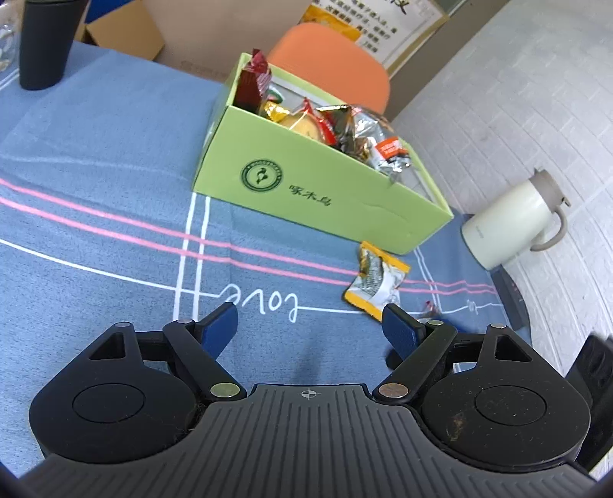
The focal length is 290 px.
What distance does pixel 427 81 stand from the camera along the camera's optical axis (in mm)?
963

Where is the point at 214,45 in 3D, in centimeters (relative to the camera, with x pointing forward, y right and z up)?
(58.4, -25.5, 50.9)

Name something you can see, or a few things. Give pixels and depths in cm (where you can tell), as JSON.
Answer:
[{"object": "cream jug", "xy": [509, 226], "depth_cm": 50.6}, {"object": "green box", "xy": [326, 191], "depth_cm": 25.8}, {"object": "yellow-edged snack packet", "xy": [377, 277], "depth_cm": 27.4}, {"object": "dark cup", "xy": [44, 41]}, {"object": "blue tablecloth", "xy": [95, 184], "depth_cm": 17.5}, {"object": "orange chair", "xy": [337, 64], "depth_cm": 61.4}]

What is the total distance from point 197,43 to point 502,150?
35.06 inches

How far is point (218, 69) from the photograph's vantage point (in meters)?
0.640

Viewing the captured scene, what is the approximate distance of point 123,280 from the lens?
6.11 inches

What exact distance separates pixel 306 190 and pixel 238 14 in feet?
2.049

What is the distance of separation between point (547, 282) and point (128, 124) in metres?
0.811

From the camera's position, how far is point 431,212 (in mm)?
304

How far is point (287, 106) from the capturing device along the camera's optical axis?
33.5cm

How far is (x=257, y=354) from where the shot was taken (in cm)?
18.4

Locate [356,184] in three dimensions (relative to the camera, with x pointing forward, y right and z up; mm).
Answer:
(257, 40, 52)

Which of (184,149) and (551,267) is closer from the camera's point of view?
(184,149)

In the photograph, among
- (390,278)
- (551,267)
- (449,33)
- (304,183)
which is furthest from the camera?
(449,33)

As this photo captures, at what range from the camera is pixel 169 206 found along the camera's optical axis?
208 millimetres

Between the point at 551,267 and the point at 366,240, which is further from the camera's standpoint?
the point at 551,267

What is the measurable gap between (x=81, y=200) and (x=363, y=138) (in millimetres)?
259

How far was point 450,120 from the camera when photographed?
0.851 m
